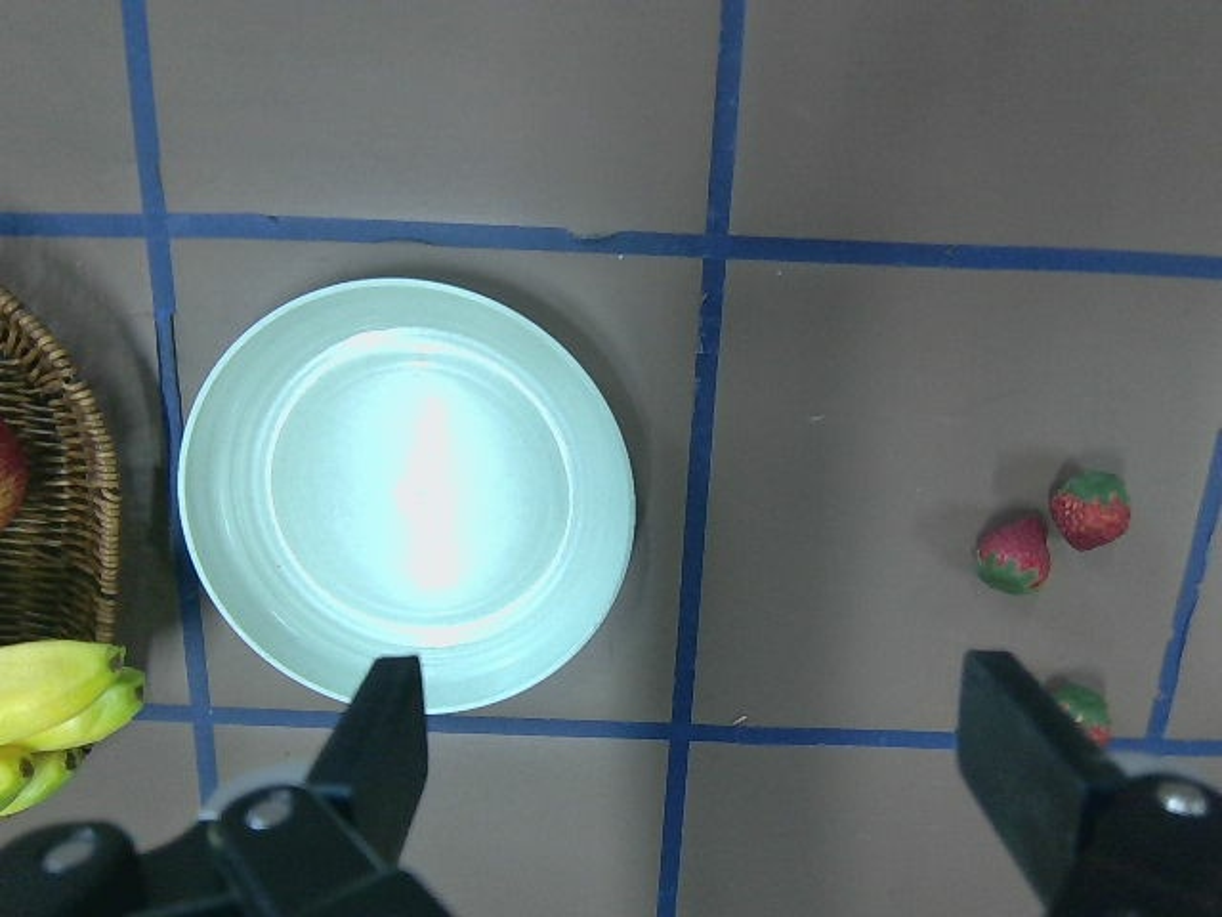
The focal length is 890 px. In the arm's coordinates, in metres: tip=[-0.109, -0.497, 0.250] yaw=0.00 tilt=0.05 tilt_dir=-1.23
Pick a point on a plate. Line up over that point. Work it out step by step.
Plate: at (405, 472)
Spot straight below the gripper: (654, 401)
Offset right in the picture ≈ -0.112 m
Offset up in the picture ≈ -0.029 m
Picture right, in the arm's axes = (cos(yaw), sin(yaw)) = (cos(0.00), sin(0.00)) = (1.000, 0.000)
Picture up, in the arm's axes = (-sin(yaw), cos(yaw)) = (0.000, 1.000)
Move = offset right * picture right + offset up * picture up = -0.112 * (1.000, 0.000) + (-0.029) * (0.000, 1.000) = (-0.112, -0.029) m
Goal = tip + move = (-0.109, -0.497) + (-0.112, -0.029) = (-0.221, -0.526) m
Length of the move = sqrt((-0.112)^2 + (-0.029)^2) = 0.116 m
Already lined up (within 0.02 m)? 0.116 >= 0.02, so no
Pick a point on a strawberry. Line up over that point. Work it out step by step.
Strawberry: at (1089, 507)
Spot straight below the gripper: (654, 401)
Offset right in the picture ≈ 0.187 m
Offset up in the picture ≈ -0.044 m
Picture right, in the arm's axes = (cos(yaw), sin(yaw)) = (cos(0.00), sin(0.00)) = (1.000, 0.000)
Picture up, in the arm's axes = (-sin(yaw), cos(yaw)) = (0.000, 1.000)
Move = offset right * picture right + offset up * picture up = 0.187 * (1.000, 0.000) + (-0.044) * (0.000, 1.000) = (0.187, -0.044) m
Goal = tip + move = (-0.109, -0.497) + (0.187, -0.044) = (0.078, -0.541) m
Length of the move = sqrt(0.187^2 + (-0.044)^2) = 0.192 m
Already lined up (within 0.02 m)? 0.192 >= 0.02, so no
